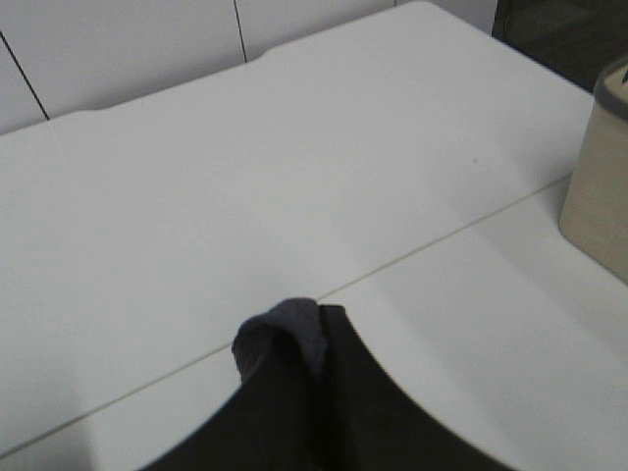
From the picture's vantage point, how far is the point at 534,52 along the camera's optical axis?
2234 mm

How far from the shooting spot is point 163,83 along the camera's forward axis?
3.266 ft

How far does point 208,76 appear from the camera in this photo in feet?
3.40

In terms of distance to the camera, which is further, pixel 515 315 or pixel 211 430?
pixel 515 315

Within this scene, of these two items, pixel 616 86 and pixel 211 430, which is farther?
pixel 616 86

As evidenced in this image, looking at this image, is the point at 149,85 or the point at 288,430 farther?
the point at 149,85

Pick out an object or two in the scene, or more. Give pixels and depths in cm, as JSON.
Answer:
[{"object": "beige container", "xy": [599, 187], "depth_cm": 55.1}]

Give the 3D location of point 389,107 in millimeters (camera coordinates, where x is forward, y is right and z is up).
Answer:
(855, 136, 188)

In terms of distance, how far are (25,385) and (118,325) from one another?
112 millimetres

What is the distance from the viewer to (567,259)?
1.996 feet

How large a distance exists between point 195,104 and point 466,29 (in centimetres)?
57.8

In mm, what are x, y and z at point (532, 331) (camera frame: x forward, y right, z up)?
(546, 246, -131)

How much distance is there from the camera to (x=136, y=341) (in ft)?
1.88

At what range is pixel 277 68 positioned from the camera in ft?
3.20

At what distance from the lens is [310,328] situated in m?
0.10

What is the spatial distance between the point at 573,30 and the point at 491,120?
1.94 m

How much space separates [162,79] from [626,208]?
836mm

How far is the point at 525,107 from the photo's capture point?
822mm
